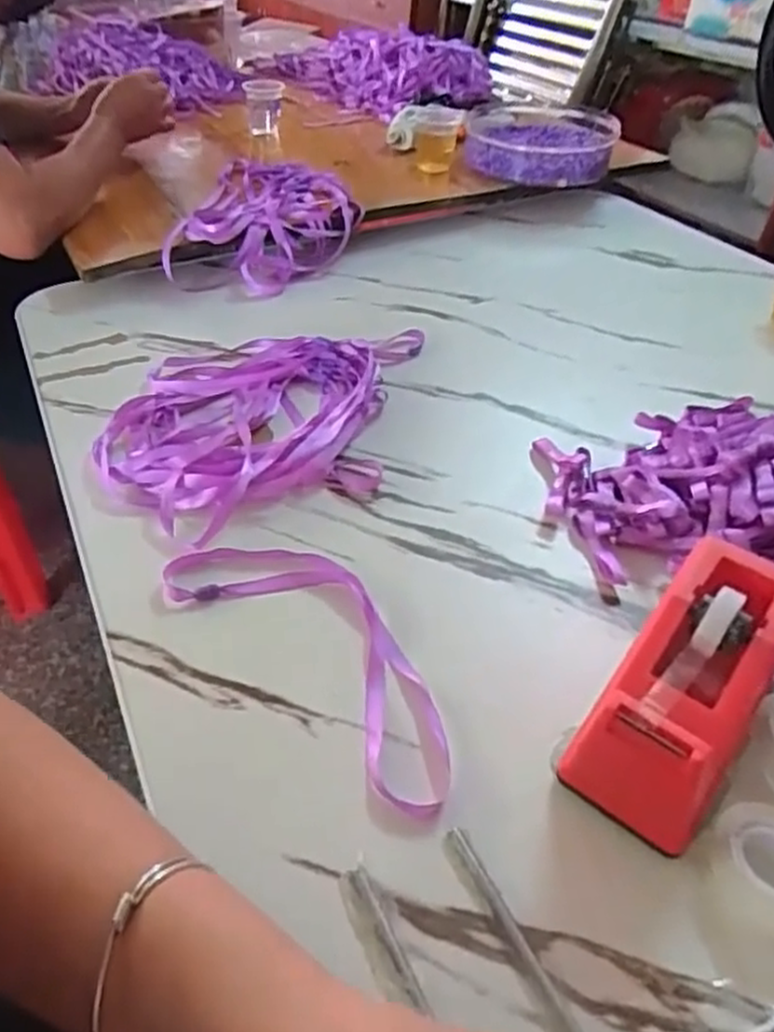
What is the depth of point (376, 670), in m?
0.432
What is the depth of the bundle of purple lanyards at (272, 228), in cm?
88.8
